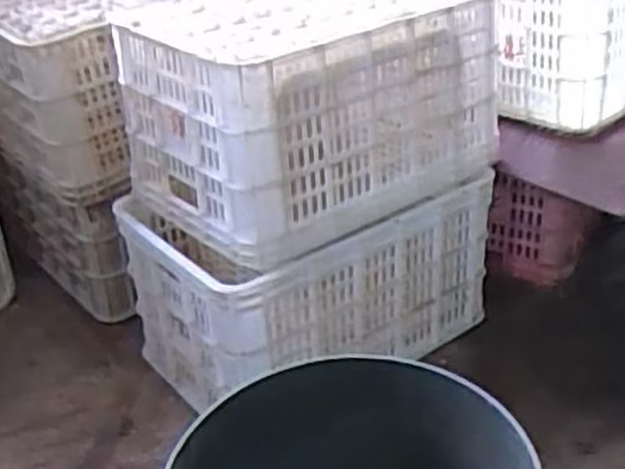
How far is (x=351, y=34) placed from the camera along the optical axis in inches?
42.71

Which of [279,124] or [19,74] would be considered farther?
[19,74]

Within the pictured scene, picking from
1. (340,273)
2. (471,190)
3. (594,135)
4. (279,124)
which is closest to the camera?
(279,124)

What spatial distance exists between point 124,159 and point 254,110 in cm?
47.3

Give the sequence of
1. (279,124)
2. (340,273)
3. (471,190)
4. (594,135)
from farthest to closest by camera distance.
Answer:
(594,135), (471,190), (340,273), (279,124)

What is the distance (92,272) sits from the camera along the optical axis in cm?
152.1

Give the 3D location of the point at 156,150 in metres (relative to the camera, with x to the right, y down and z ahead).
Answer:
(-0.229, -0.123, 1.211)

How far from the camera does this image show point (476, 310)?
4.768ft

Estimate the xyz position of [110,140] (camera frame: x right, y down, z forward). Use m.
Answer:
(-0.341, -0.160, 1.390)

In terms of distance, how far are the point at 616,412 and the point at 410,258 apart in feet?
1.267

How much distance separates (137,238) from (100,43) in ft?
1.044

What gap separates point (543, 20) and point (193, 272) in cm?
77.0

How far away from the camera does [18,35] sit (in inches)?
49.29

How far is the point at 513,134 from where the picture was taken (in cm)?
146.1

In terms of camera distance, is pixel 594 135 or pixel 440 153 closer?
pixel 440 153

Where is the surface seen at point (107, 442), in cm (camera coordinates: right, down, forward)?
(-30.8, 31.3, 126.0)

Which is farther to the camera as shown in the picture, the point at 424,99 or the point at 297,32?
the point at 424,99

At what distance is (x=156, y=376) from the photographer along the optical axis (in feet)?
4.562

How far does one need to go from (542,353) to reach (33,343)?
2.964 feet

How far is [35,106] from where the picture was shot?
134.1 centimetres

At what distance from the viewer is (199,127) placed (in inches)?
43.52

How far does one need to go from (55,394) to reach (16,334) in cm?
21.7

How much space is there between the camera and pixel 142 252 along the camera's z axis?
126.6 cm
